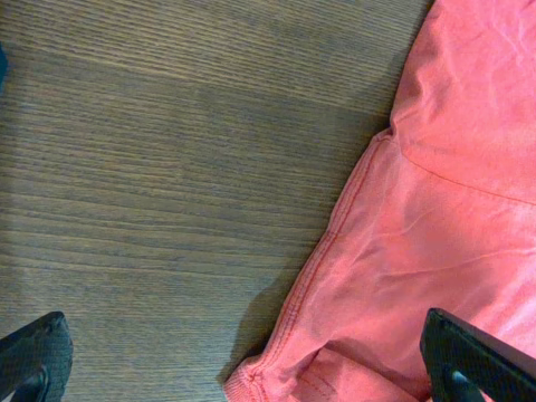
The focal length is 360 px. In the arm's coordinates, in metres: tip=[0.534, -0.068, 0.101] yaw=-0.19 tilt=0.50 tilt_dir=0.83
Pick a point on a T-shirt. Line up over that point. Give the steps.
T-shirt: pixel (465, 233)
Where the gripper would land: (192, 256)
Gap right in the picture ≈ 0.184 m
Gap up in the picture ≈ 0.008 m
Picture right, in the arm's axes = (cos(yaw), sin(yaw)) = (cos(-0.19), sin(-0.19)) = (0.982, -0.189)
Picture up, in the arm's axes = (-sin(yaw), cos(yaw)) = (0.189, 0.982)
Move = gap right × picture right + gap up × picture up = 0.184 × (0.982, -0.189) + 0.008 × (0.189, 0.982) = (0.182, -0.027) m
Goal = tip + move = (0.534, -0.068) + (0.182, -0.027) = (0.716, -0.095) m
Distance to move = √(0.182² + (-0.027)²) = 0.184 m
Lined up already (within 0.02 m)? 0.184 ≥ 0.02, so no
